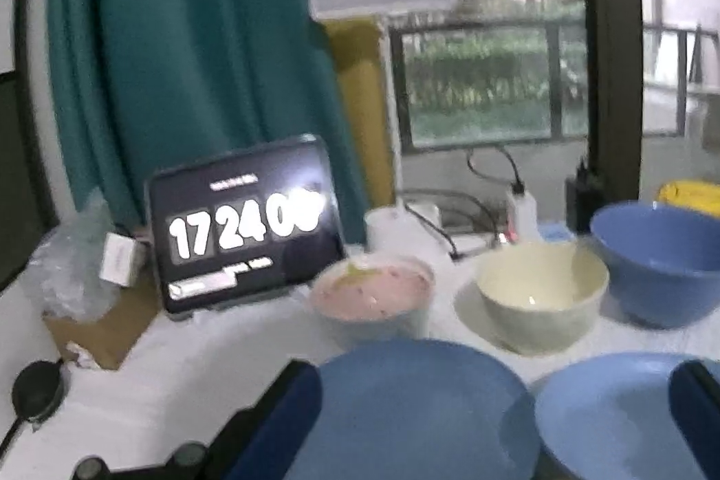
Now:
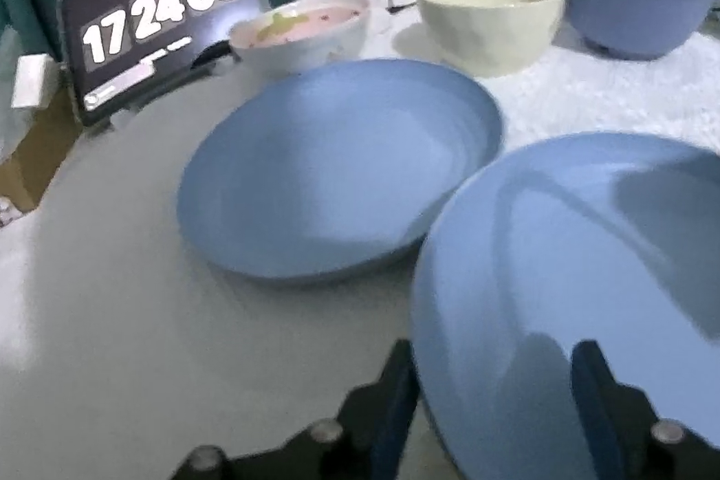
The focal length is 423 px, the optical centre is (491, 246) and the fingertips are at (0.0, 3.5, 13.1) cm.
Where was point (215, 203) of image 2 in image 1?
[304, 464]
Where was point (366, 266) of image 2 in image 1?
out of view
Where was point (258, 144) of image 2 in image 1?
[339, 413]
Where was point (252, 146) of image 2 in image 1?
[333, 414]
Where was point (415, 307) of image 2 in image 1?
out of view
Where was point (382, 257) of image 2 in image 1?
out of view
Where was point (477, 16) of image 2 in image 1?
[527, 317]
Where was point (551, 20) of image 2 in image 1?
[595, 302]
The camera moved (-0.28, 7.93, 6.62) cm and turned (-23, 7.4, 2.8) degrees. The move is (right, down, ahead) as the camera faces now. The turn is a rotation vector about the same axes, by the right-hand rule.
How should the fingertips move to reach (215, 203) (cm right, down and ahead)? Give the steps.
In image 1: (304, 464)
Lens distortion: too large to triangulate
Estimated depth ≈ 20.5 cm
Right of the camera ≈ -15.9 cm
Down from the camera ≈ -2.5 cm
From the fingertips = (right, down, depth) - fingertips = (-15.9, -2.5, 20.5) - (0.0, 3.5, 13.1) = (-15.9, -6.0, 7.4) cm
Is that point where the fingertips would close? no
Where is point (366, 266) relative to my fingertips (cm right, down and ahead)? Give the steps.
In image 1: out of view, so can't triangulate
Estimated depth ≈ 16.8 cm
Right of the camera = (x - centre x) × depth / focal length = (366 - 491) × 16.8 / 423 = -5.0 cm
Down from the camera = (y - centre y) × depth / focal length = (266 - 246) × 16.8 / 423 = 0.8 cm
From the fingertips = (right, down, depth) - fingertips = (-5.0, 0.8, 16.8) - (0.0, 3.5, 13.1) = (-5.0, -2.7, 3.7) cm
Is that point where the fingertips would close? no
